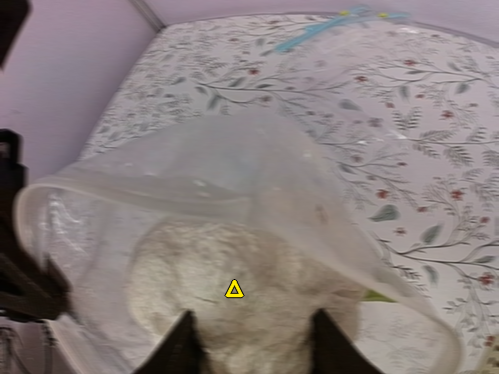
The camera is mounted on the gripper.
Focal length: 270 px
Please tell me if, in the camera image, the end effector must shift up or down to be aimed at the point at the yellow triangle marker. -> Up from the camera's view.
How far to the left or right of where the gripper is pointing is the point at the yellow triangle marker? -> 0.6 centimetres to the left to line up with the point at the yellow triangle marker.
